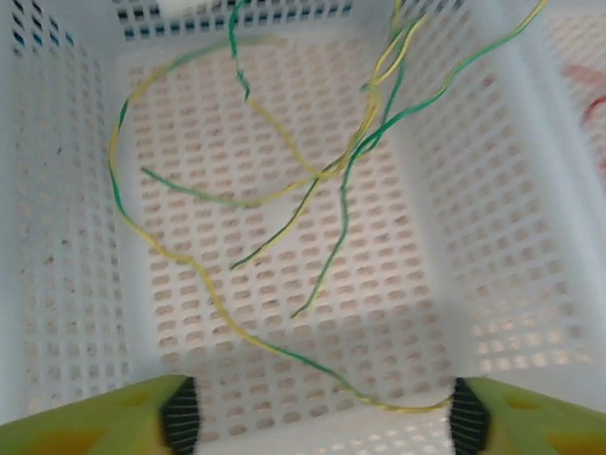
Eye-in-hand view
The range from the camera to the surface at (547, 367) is 8.9 in.
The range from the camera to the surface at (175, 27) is 13.0 in.
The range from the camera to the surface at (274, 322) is 11.5 in.
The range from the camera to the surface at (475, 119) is 10.3 in.
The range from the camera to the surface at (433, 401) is 11.0 in.
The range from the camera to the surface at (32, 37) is 9.9 in.
